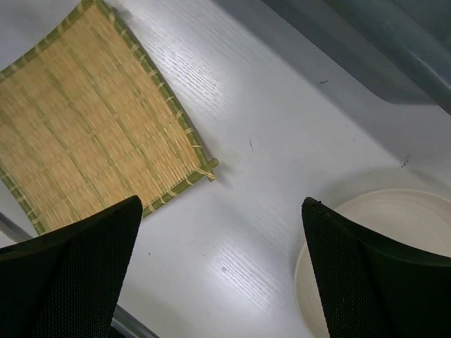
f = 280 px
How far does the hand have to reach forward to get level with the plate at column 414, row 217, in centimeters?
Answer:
Approx. 6.7 centimetres.
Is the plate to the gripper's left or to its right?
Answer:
My answer: right.
